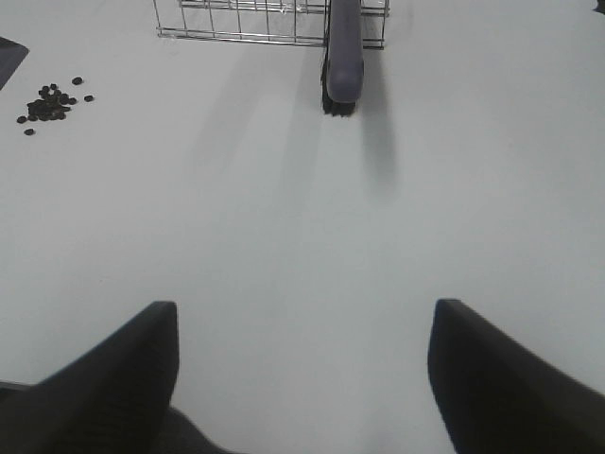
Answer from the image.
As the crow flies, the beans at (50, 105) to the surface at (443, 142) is 16.6 inches.
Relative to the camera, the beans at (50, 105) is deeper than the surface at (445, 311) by 16.1 inches.
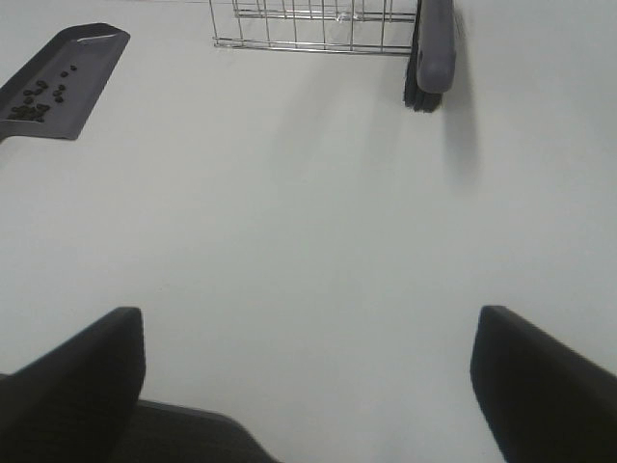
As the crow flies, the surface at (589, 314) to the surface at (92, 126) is 19.9 inches.
